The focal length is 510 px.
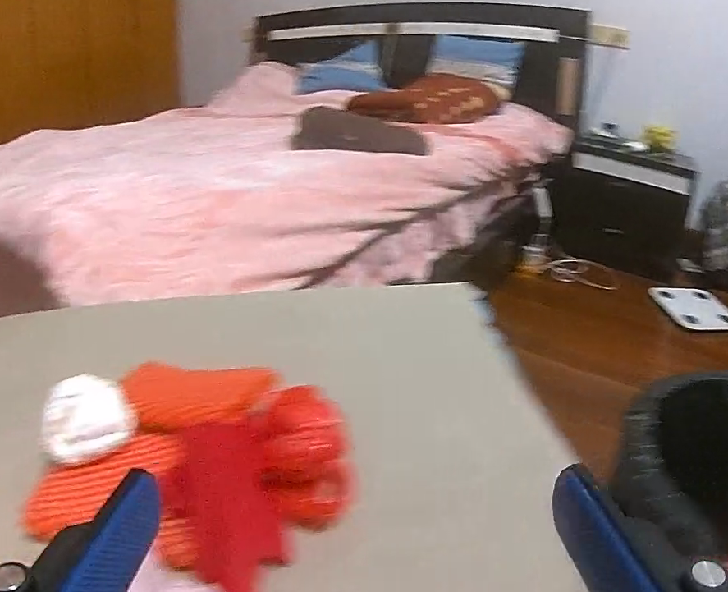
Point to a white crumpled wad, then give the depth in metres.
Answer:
(86, 421), 0.265 metres

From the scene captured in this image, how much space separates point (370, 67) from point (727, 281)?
1.887 metres

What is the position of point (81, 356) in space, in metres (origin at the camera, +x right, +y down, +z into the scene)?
(-0.257, 0.052, 0.405)

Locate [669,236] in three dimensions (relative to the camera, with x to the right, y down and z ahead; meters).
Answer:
(1.146, -0.238, 1.638)

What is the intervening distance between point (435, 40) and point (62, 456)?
233.2cm

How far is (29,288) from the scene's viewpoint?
27.54 inches

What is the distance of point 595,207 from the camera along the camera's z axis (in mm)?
1772

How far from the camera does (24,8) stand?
212.5 centimetres

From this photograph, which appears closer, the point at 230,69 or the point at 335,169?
the point at 335,169

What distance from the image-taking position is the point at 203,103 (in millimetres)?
3269

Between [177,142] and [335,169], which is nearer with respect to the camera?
[335,169]

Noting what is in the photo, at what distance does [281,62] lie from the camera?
266.9 centimetres

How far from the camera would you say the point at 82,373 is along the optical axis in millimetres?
385

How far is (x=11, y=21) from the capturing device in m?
2.090

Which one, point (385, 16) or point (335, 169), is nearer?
point (335, 169)

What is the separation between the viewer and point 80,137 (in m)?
1.518

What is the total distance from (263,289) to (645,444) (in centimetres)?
55.6

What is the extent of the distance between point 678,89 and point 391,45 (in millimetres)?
1380
